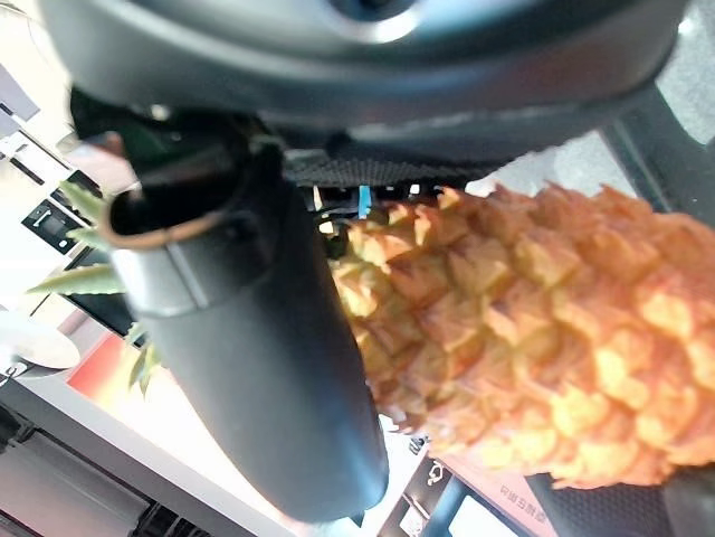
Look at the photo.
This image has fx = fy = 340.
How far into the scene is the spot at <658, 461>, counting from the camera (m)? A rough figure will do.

0.10 m, roughly.

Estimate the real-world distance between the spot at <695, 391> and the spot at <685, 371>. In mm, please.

6 mm or so.

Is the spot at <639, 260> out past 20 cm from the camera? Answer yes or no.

No.

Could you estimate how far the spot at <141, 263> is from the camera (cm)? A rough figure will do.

6 cm.

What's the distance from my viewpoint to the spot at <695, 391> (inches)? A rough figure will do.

Roughly 4 in.

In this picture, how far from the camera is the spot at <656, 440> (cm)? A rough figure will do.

Approximately 10 cm.

